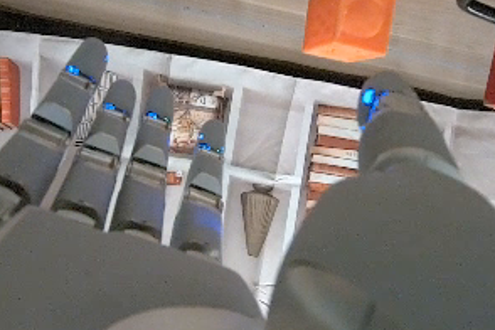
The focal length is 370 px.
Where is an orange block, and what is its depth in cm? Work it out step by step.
Pixel: (351, 5)
Edges: (308, 12), (391, 26)
Span in the image = sqrt((391 - 308)^2 + (26 - 12)^2) = 84 px
Real span: about 7.1 cm
Distance = focal length * real span / span in the image = 370 * 7.1 / 84 = 31.3 cm
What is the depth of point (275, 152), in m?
0.732
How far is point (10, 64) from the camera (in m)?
0.609
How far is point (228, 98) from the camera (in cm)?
71.1
